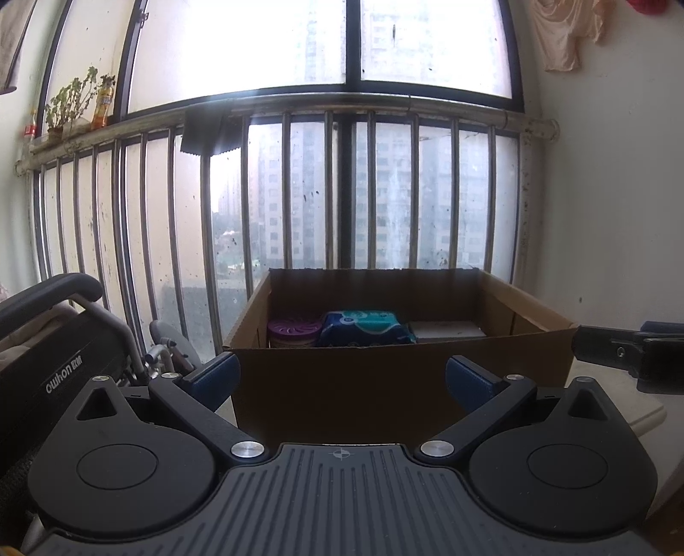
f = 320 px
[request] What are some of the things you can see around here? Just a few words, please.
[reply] Box, window, railing, plants, hanging cloths, wheelchair-like chair
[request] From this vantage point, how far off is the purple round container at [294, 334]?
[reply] 37.0 centimeters
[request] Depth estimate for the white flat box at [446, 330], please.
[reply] 42.4 centimeters
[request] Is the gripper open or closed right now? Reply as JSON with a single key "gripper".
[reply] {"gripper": "open"}
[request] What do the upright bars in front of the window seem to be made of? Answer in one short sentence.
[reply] They seem to be made of metal.
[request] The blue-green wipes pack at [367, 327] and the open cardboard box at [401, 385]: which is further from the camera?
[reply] the blue-green wipes pack
